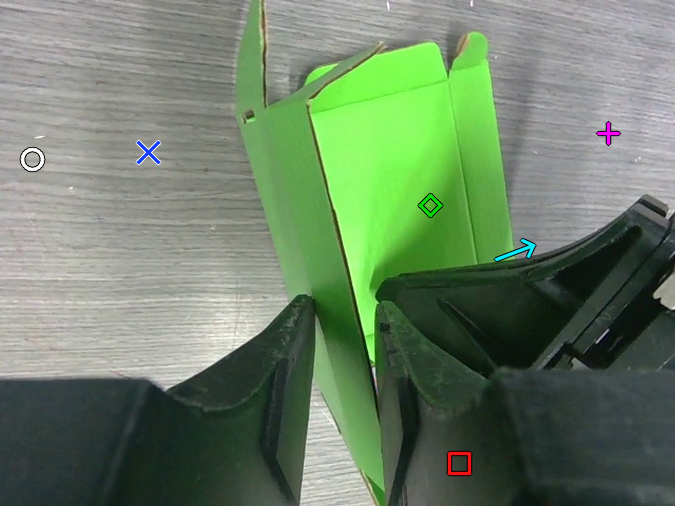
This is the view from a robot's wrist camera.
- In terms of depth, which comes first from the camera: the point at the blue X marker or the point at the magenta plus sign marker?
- The point at the blue X marker is nearer the lens.
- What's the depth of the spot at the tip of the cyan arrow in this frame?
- Its depth is about 255 millimeters.
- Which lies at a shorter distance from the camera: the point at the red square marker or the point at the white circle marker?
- The point at the red square marker is closest.
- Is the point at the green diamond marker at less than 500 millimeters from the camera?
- Yes
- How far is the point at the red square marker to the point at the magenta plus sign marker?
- I get 262 millimeters.
